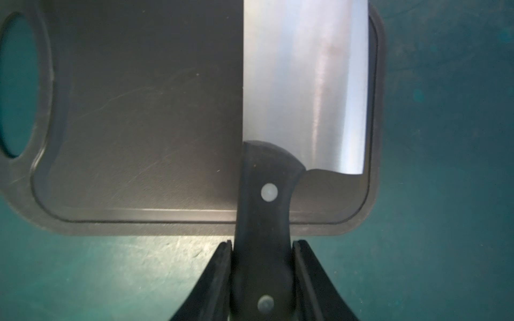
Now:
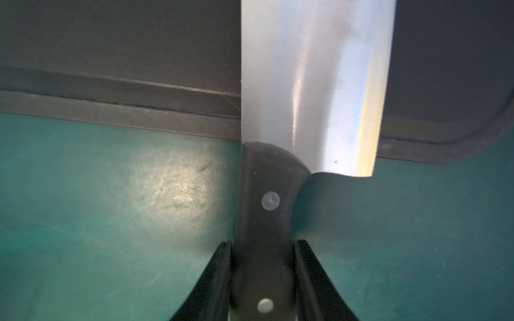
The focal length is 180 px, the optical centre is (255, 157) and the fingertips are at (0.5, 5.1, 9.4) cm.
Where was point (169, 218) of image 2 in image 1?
[174, 292]
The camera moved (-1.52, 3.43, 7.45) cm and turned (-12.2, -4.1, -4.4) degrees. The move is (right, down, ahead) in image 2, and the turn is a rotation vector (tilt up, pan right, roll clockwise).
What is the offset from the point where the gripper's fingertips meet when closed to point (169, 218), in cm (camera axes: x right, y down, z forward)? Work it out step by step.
In image 1: (174, 292)
Lens distortion: small
Without the rotation = (174, 292) rotated by (12.2, 4.1, 4.4) degrees = (190, 232)
Shift in x = 190 - 169 = 21 px
Pixels from centre = 190 - 255 = -65 px
Depth = (focal length · move right - pixels from centre · move ahead) / shift = (180 · (-1.52) - (-65) · 7.45) / 21 = (-273.6 - (-484.25)) / 21 = 210.65 / 21 = 10.0 cm
Right of the camera ≈ -4.8 cm
Down from the camera ≈ 3.2 cm
From the fingertips = (right, down, depth) - fingertips = (-4.8, 3.2, 10.0) - (0.5, 5.1, 9.4) = (-5.3, -1.9, 0.6) cm
Between the fingers? no
